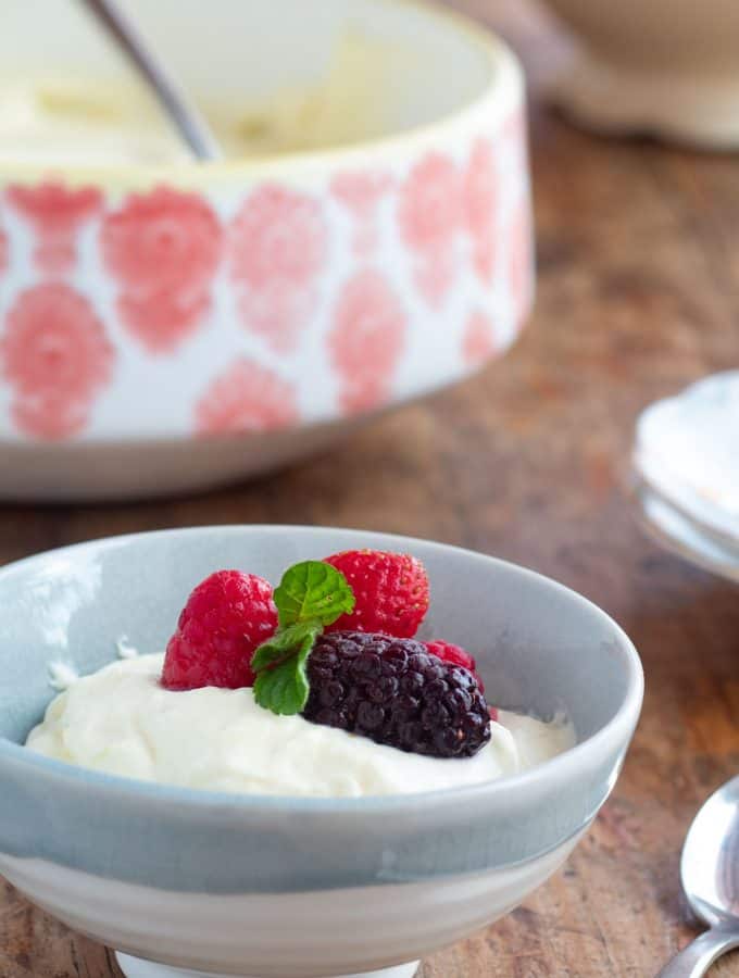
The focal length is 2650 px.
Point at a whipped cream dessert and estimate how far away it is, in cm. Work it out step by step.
Location: (258, 741)
Edges: (40, 724), (571, 745)
Size in the image = √((571 - 40)² + (745 - 724)²) = 531 px
Physical size ≈ 8.3 cm
Distance = focal length × physical size / size in the image = 2650 × 8.3 / 531 = 41.4 cm
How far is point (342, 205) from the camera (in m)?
0.598
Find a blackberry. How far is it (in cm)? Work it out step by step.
Location: (395, 694)
Edges: (308, 662), (488, 729)
Size in the image = √((488 - 308)² + (729 - 662)²) = 192 px
Physical size ≈ 3.0 cm
Distance = focal length × physical size / size in the image = 2650 × 3.0 / 192 = 41.4 cm
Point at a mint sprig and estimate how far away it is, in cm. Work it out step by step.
Location: (298, 634)
Edges: (268, 709), (325, 564)
Size in the image = √((325 - 268)² + (709 - 564)²) = 156 px
Physical size ≈ 2.5 cm
Distance = focal length × physical size / size in the image = 2650 × 2.5 / 156 = 42.5 cm
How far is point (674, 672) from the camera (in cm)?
56.1
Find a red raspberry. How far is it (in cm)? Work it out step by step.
Location: (220, 632)
Edges: (179, 689), (259, 577)
Size in the image = √((259 - 179)² + (689 - 577)²) = 138 px
Physical size ≈ 2.2 cm
Distance = focal length × physical size / size in the image = 2650 × 2.2 / 138 = 42.2 cm
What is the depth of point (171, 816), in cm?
38.0
